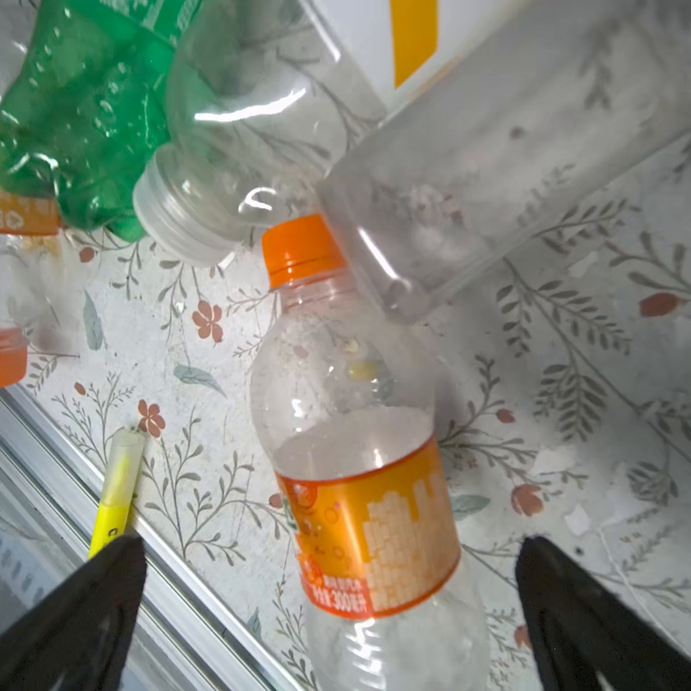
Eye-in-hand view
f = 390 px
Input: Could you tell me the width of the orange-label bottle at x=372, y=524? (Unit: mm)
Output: 49
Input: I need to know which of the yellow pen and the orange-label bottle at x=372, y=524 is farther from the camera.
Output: yellow pen
